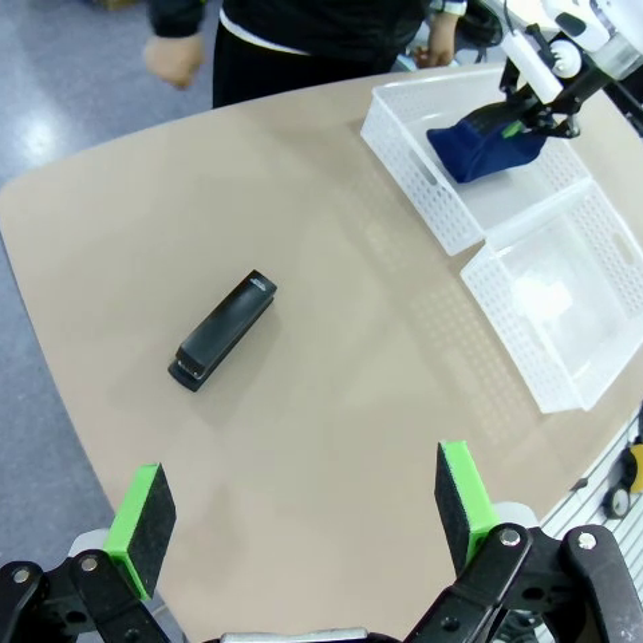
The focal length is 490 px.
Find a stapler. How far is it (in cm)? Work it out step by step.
Location: (224, 331)
Edges: (177, 381), (265, 277)
Span in pixels = sqrt((265 - 177)^2 + (381 - 277)^2) = 136 px
Actual span ≈ 12.0 cm
Distance = focal length * actual span / span in pixels = 490 * 12.0 / 136 = 43.2 cm
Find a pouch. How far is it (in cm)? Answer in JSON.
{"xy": [480, 150], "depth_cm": 49.2}
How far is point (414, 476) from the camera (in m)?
0.437
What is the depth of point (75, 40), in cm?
178.1
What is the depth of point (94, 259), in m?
0.452
